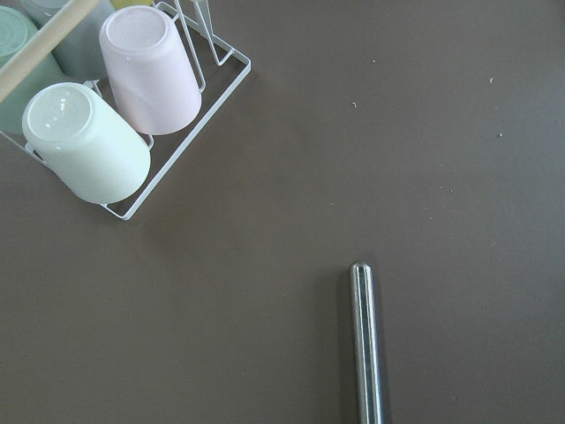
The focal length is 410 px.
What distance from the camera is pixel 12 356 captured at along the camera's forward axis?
0.40 m

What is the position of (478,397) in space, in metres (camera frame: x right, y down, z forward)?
(0.201, 0.190, 0.422)

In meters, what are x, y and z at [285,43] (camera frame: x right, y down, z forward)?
(0.003, -0.205, 0.493)

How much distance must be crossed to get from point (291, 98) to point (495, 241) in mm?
282

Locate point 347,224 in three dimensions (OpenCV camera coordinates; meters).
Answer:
(0.071, 0.012, 0.451)

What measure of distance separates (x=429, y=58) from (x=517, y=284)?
0.28m

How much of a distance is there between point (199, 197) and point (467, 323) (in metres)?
0.32

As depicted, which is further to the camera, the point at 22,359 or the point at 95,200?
the point at 22,359

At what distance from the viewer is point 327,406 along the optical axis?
1.346ft

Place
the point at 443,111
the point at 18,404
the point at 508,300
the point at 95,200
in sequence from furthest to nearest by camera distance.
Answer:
the point at 443,111 → the point at 508,300 → the point at 18,404 → the point at 95,200

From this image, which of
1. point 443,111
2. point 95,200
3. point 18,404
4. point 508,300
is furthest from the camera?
point 443,111

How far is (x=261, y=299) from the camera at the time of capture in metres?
0.43

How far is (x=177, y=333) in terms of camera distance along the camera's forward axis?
415 mm

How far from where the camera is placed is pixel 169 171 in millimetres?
450

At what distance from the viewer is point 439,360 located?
427 millimetres

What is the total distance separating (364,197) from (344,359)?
17.5cm

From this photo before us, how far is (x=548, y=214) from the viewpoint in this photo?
1.544 feet

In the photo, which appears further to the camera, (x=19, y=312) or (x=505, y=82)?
(x=505, y=82)

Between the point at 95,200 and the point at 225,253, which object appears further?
the point at 225,253

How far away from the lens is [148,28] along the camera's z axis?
304 millimetres

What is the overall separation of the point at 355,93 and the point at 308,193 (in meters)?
0.14

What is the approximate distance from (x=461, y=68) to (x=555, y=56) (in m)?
0.13

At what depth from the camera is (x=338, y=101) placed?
18.97 inches
